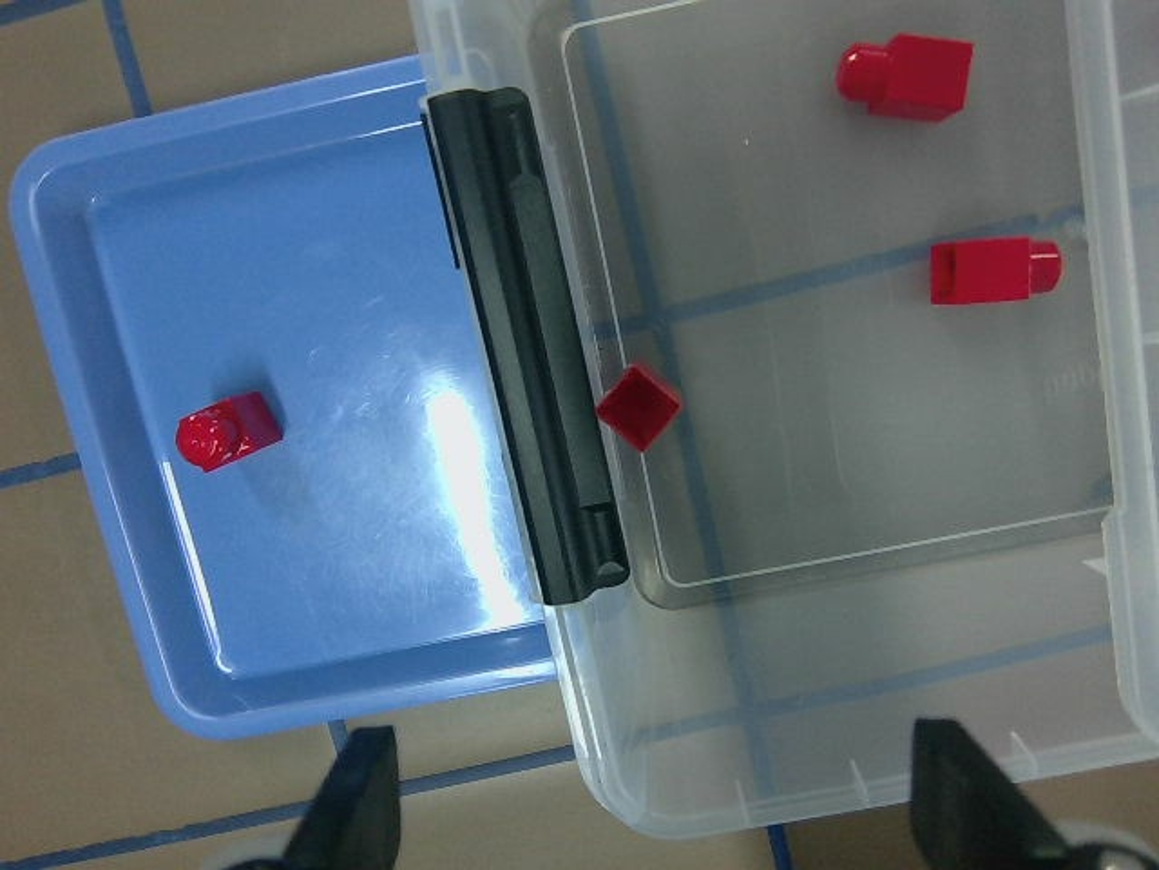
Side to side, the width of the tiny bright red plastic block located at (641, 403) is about 31 mm.
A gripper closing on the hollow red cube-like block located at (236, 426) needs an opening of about 29 mm.
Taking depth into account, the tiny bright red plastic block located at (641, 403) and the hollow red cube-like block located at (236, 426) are 209 mm apart.
